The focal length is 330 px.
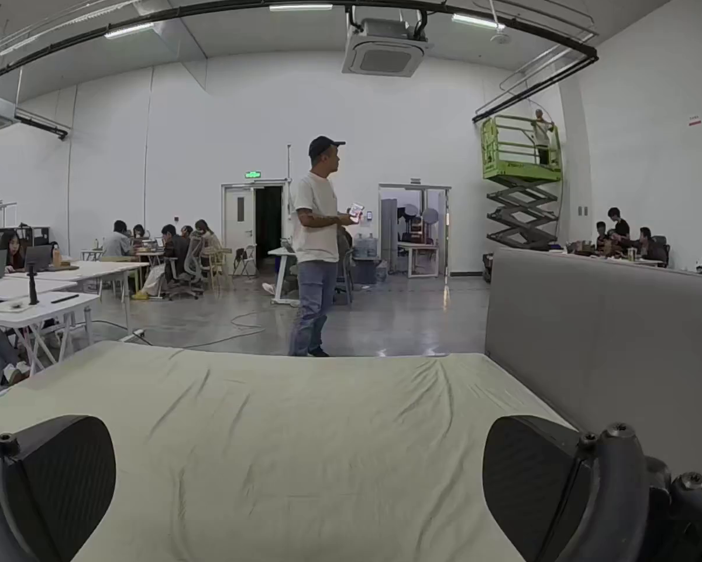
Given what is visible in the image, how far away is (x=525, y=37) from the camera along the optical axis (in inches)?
202.61

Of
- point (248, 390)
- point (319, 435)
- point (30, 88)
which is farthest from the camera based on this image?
point (30, 88)

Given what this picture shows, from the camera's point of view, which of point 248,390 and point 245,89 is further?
point 245,89

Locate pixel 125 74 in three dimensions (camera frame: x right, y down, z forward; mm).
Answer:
(-5539, -5243, 5926)

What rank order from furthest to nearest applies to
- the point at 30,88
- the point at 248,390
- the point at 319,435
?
1. the point at 30,88
2. the point at 248,390
3. the point at 319,435

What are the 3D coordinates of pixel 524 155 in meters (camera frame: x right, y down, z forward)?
(4.018, -2.713, 6.604)

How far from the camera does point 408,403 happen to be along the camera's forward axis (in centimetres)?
109.7

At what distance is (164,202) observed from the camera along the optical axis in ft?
21.753

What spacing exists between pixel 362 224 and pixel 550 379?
643.5 cm

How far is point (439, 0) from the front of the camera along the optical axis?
4150 mm

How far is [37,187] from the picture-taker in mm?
6011

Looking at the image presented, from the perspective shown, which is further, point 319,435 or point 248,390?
point 248,390

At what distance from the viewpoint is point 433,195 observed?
746.8 cm

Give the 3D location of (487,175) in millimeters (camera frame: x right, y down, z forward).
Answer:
(2891, -2102, 6371)

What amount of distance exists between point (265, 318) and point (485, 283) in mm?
4809

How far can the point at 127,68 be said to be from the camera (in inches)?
226.24

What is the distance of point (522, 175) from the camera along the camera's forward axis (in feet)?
19.588

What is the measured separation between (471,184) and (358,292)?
3.971 m

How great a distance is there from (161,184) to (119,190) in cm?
121.3

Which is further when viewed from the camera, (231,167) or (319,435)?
(231,167)

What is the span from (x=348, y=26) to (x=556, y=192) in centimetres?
570.9

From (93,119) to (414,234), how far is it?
8.656 meters

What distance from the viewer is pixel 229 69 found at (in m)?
6.310
